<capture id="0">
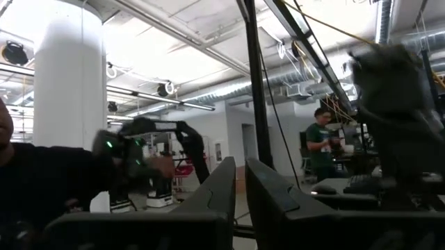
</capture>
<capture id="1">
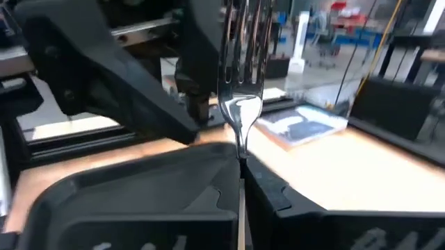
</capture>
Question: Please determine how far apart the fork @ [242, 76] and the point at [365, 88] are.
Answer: 2.49 m

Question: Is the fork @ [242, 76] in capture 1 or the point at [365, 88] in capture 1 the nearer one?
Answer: the fork @ [242, 76] in capture 1

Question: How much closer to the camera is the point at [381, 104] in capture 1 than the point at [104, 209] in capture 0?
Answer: 0.42 m

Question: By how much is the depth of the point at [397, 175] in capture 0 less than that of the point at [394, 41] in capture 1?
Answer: 2.38 m

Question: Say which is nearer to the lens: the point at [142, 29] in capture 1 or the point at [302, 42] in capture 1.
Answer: the point at [142, 29] in capture 1

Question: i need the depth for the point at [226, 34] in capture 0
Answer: 3.41 m

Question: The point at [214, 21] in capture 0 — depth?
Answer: 3.32 m

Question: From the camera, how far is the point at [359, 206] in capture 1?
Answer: 0.36 m

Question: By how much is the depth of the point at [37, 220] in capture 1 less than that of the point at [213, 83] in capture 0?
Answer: 5.05 m

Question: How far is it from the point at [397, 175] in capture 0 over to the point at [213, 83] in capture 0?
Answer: 5.18 m

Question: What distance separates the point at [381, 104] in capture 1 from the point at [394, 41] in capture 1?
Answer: 1.18 m

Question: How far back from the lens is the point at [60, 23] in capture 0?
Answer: 2.62 m

